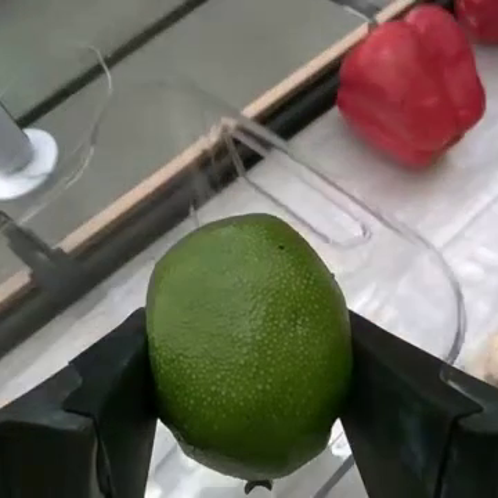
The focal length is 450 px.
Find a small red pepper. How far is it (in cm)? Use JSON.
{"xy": [410, 91], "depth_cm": 24.4}
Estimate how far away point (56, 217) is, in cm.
36.5
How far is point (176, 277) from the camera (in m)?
0.089
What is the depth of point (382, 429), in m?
0.077
